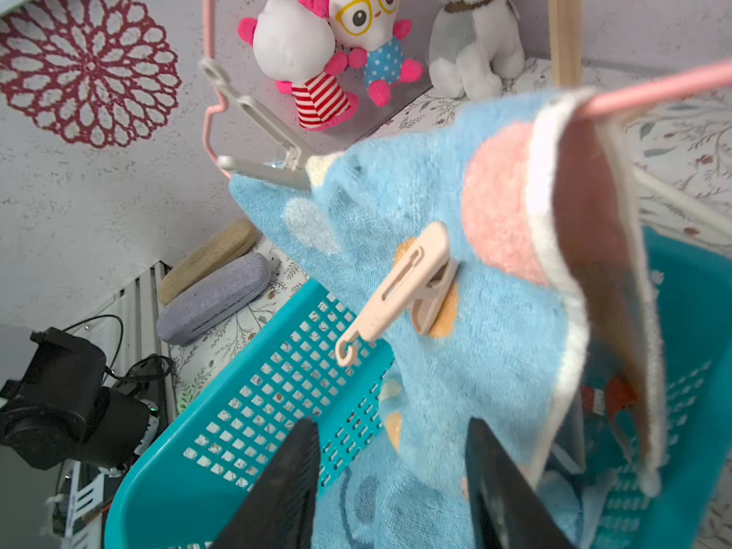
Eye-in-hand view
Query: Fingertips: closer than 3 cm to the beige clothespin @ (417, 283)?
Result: No
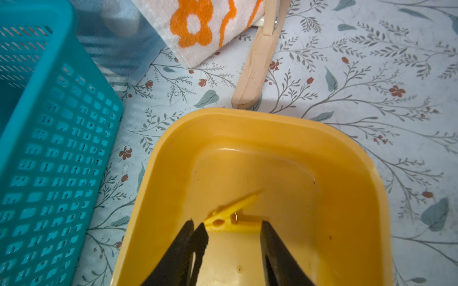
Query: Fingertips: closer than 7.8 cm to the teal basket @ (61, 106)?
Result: No
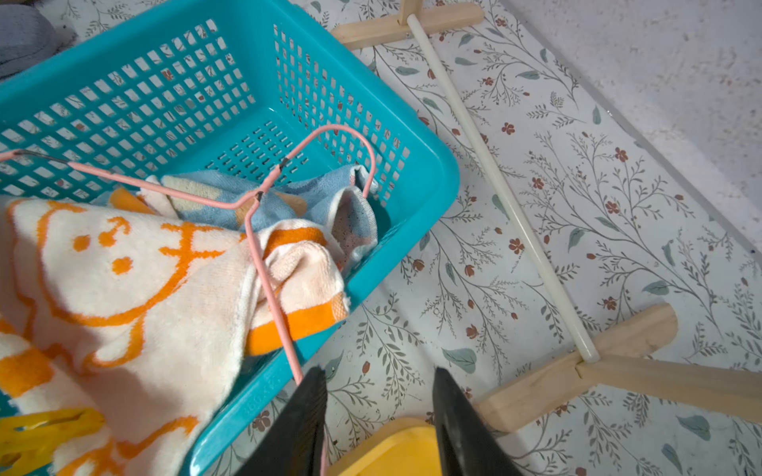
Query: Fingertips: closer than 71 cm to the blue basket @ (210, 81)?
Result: Yes
